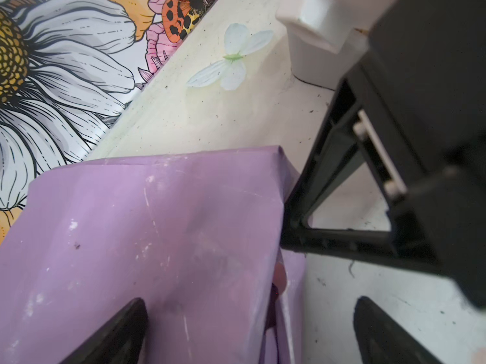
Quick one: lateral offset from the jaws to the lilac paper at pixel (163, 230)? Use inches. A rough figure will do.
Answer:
left by 2 inches
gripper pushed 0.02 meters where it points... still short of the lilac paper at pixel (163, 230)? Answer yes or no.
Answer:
yes
